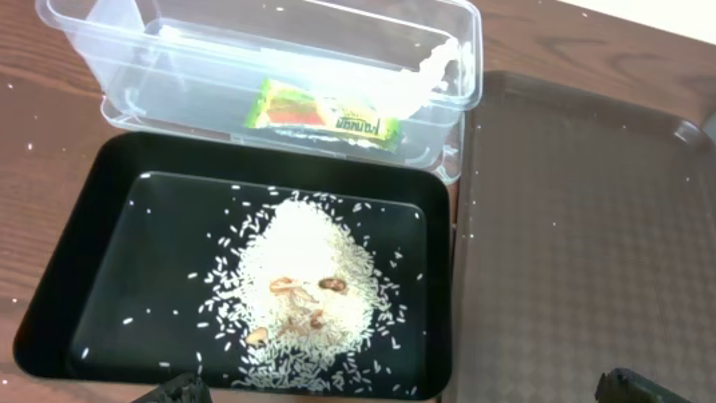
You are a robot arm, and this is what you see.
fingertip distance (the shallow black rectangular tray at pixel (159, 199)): 0.333 m
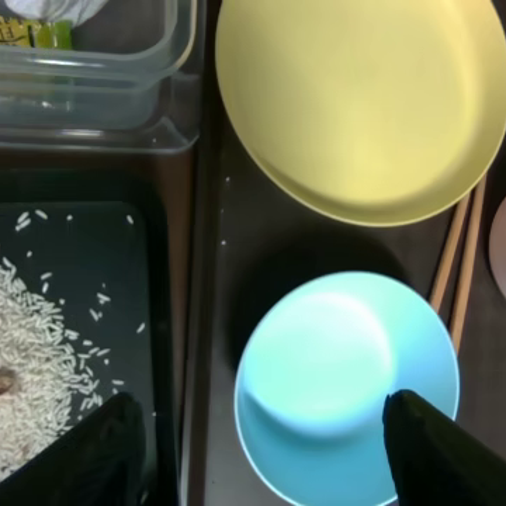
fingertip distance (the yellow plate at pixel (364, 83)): 0.240 m
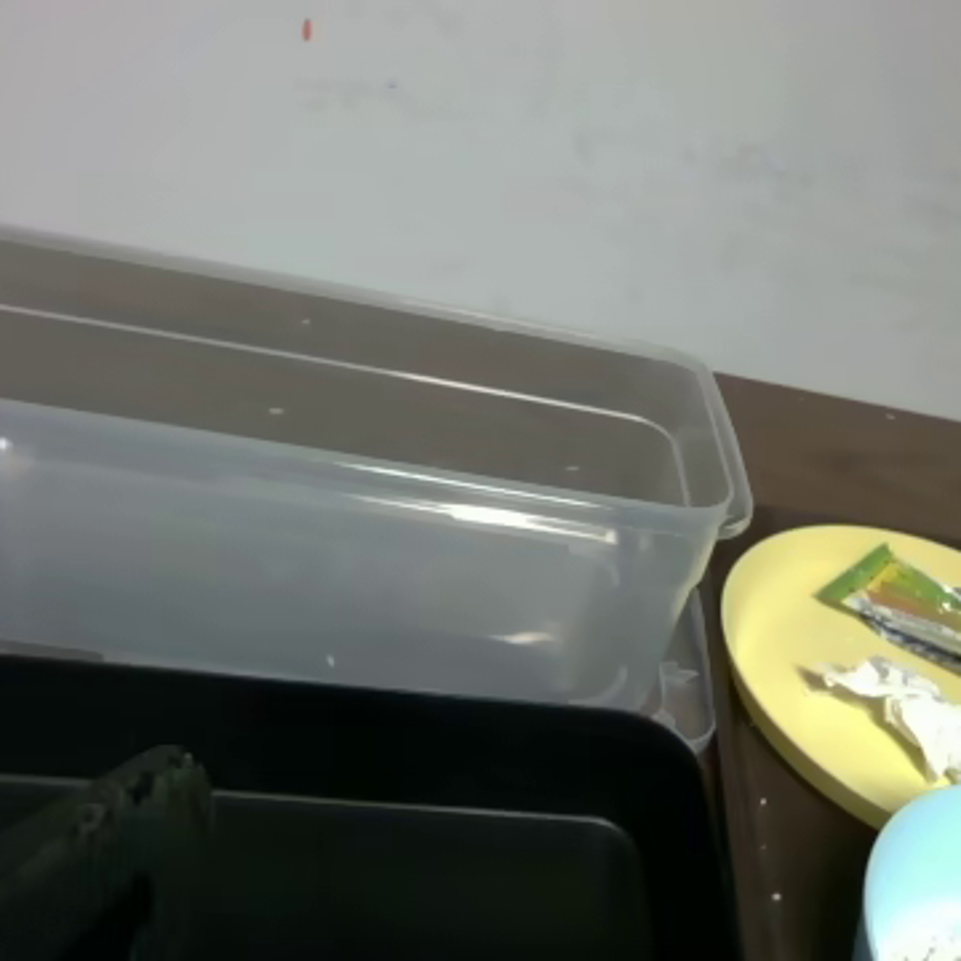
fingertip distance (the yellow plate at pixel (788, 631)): 0.299 m
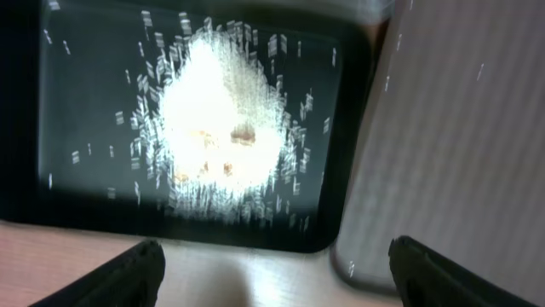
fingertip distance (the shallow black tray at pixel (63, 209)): 0.222 m
